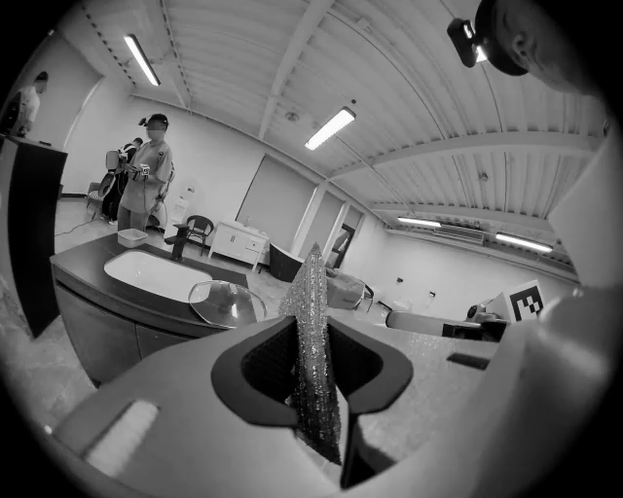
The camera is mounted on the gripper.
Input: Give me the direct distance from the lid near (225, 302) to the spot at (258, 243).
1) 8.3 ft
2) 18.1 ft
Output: 1
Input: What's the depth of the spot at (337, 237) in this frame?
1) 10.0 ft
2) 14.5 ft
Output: 2
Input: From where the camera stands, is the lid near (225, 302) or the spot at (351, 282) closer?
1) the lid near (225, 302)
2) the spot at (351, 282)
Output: 1
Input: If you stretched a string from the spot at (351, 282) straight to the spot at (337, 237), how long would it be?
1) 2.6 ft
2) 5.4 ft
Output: 2
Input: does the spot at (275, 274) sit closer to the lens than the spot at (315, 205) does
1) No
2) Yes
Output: 2
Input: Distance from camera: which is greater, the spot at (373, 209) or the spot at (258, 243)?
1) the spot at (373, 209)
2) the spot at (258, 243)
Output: 1
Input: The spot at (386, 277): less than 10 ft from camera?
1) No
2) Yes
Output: 1
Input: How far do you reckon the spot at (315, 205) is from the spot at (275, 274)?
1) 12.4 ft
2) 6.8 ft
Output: 2
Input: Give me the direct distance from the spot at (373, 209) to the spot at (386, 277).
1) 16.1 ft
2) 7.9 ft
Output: 2
